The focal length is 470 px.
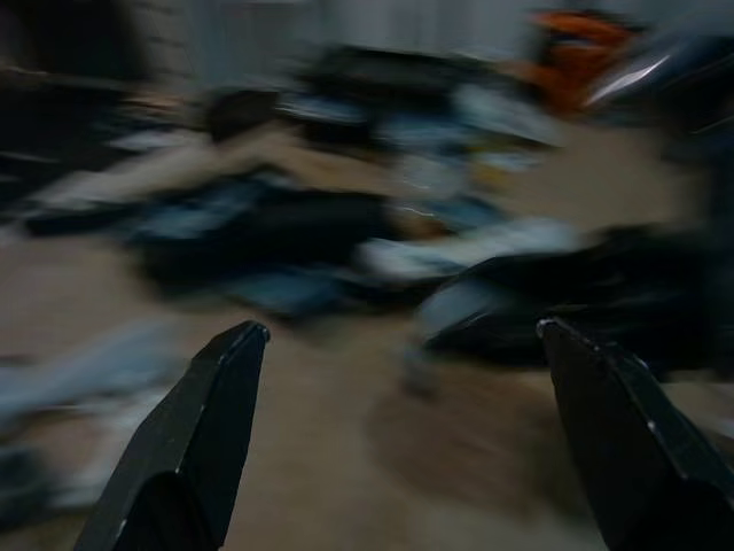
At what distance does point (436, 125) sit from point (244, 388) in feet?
1.47

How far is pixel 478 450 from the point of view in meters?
0.26

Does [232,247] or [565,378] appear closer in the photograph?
[565,378]

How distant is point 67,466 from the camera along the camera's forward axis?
0.25 meters

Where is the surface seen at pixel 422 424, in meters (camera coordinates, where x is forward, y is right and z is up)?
(0.272, 0.028, -0.087)

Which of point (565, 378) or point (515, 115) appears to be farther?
point (515, 115)

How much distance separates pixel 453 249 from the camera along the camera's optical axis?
1.170ft

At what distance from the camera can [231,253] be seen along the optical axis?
359 millimetres

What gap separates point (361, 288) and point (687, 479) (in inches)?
10.88

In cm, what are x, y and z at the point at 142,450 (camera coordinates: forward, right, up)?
(6.7, -3.3, -2.5)

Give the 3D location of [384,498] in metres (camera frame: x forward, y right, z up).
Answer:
(0.238, 0.005, -0.114)

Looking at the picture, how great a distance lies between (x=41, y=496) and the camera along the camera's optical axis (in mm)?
231

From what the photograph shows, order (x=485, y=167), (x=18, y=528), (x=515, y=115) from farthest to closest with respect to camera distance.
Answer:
(x=515, y=115), (x=485, y=167), (x=18, y=528)

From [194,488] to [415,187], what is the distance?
370 mm

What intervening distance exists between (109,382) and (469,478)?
8.67 inches

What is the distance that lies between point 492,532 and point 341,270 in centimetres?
19.8

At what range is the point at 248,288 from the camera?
35.9 centimetres

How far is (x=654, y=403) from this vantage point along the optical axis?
7.4cm

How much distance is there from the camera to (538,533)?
0.731 ft

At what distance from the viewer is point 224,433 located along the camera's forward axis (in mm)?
80

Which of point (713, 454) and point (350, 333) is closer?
point (713, 454)

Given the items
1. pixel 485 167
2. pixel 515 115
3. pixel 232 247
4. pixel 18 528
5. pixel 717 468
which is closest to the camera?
pixel 717 468

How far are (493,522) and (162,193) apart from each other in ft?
1.25
